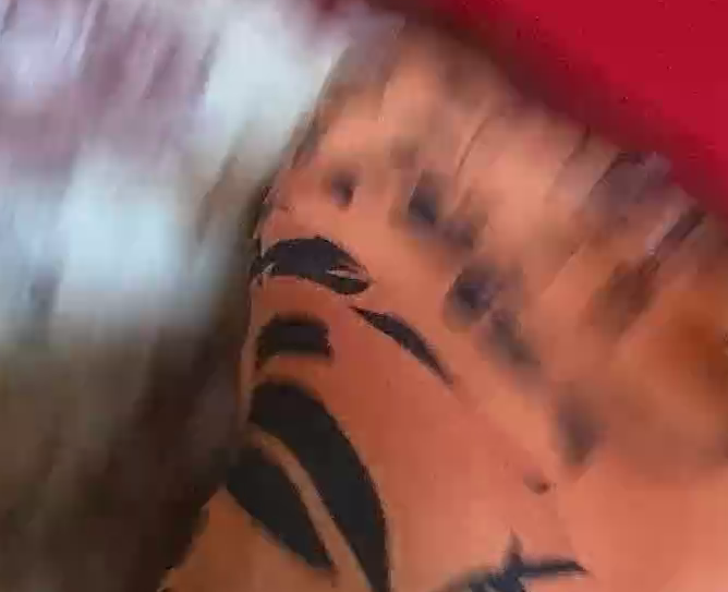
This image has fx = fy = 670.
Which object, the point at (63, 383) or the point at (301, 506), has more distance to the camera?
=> the point at (63, 383)
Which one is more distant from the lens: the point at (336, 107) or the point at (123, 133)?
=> the point at (336, 107)
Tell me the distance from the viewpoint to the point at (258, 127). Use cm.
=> approximately 21.8 cm
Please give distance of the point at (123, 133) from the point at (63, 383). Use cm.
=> approximately 8.0 cm
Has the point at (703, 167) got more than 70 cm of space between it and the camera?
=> nope
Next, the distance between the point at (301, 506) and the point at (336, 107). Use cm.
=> approximately 19.2 cm
